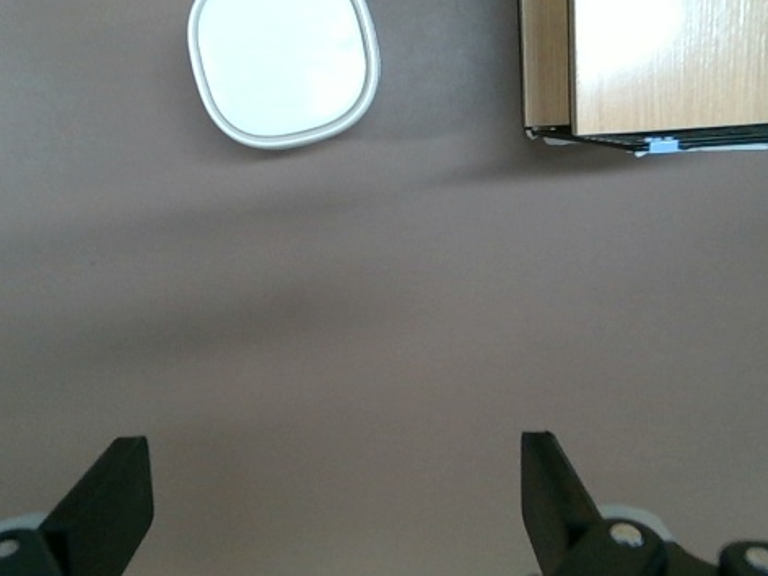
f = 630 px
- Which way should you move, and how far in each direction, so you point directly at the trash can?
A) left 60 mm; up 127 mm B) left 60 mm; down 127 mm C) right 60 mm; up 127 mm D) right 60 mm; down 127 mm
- A)
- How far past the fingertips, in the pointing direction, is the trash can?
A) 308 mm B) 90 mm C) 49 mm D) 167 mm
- A)
